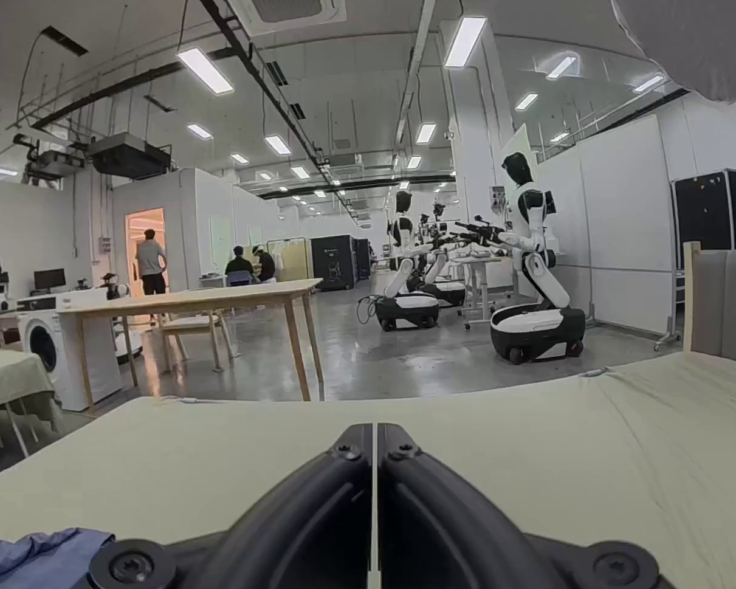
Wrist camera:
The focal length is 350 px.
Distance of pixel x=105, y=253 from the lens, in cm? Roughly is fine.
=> approximately 611 cm
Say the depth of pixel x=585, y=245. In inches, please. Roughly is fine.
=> approximately 114 in
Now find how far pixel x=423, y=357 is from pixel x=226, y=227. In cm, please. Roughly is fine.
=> approximately 624 cm
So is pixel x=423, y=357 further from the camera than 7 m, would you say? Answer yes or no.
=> no
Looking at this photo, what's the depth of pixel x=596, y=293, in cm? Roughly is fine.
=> approximately 285 cm
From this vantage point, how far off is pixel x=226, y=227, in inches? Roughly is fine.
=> approximately 292 in
